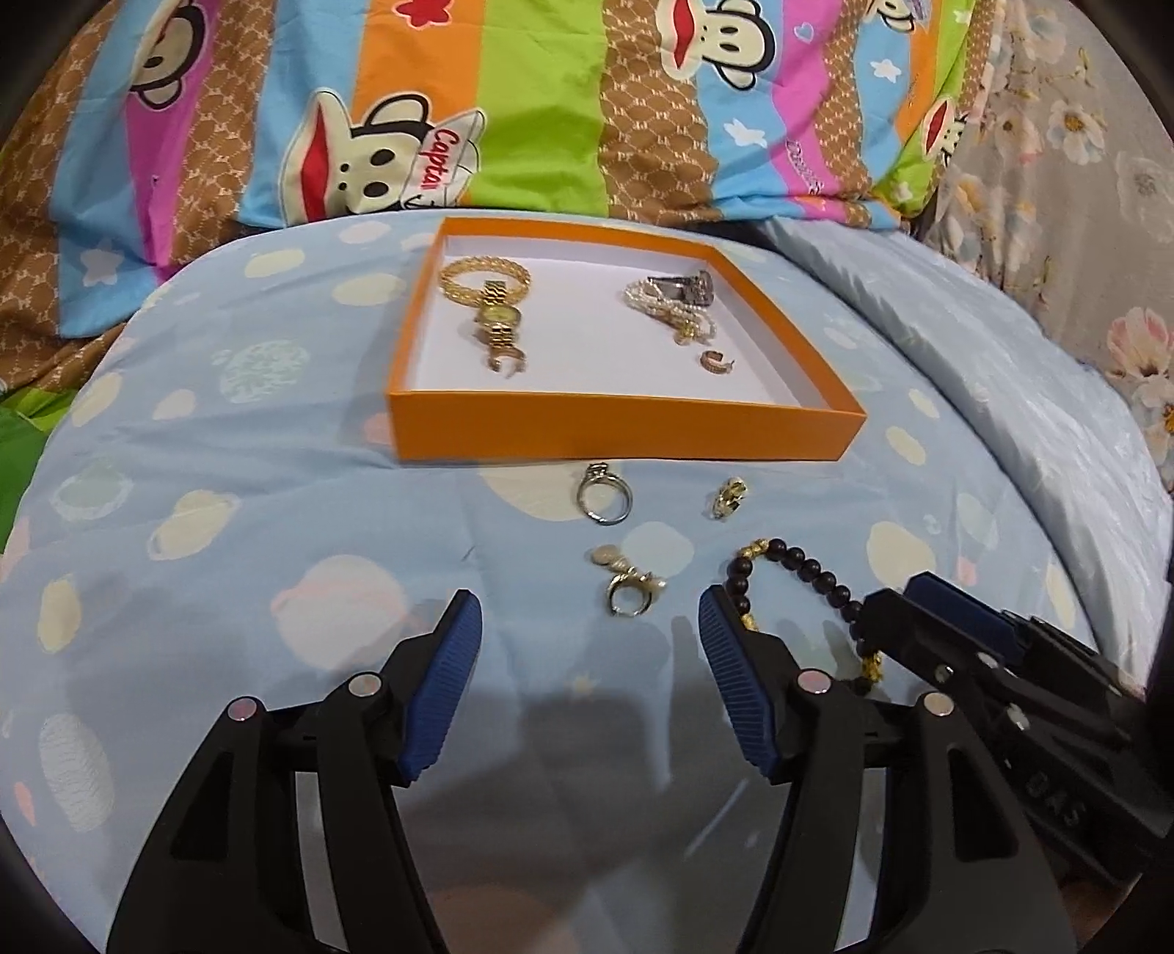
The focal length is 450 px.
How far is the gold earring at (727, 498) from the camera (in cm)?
17.8
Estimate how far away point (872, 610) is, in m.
0.119
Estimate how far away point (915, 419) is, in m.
0.263
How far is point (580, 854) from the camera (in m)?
0.087
